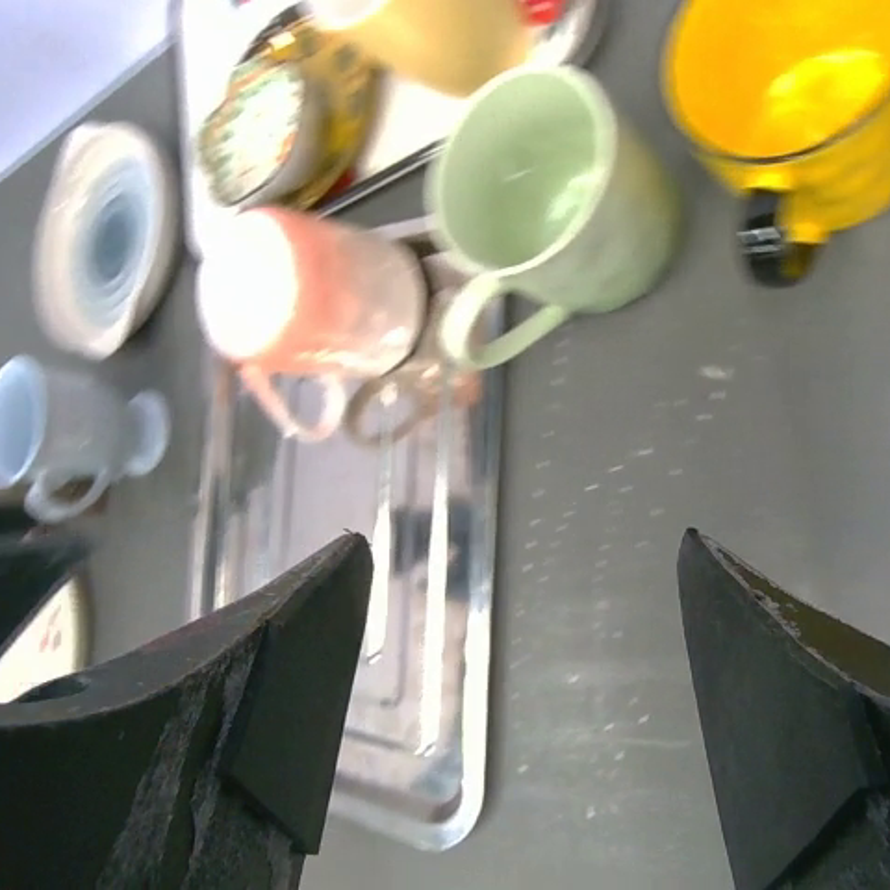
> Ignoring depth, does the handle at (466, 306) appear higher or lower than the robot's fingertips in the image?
higher
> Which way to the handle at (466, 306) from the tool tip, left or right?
left
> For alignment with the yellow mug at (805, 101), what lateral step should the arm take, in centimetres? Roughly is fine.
12 centimetres to the right
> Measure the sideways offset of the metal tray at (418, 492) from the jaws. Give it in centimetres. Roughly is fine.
7 centimetres to the left
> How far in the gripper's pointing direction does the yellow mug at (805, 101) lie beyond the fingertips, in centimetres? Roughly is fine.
24 centimetres
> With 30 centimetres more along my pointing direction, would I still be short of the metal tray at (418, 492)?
no
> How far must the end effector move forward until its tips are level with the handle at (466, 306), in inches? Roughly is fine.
7 inches
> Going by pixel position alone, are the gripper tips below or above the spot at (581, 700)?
above
